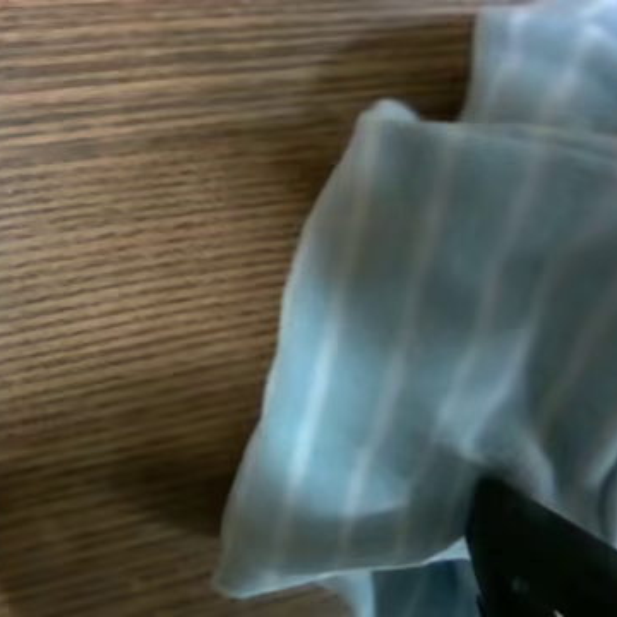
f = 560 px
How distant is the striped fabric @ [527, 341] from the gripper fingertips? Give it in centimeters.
6.2
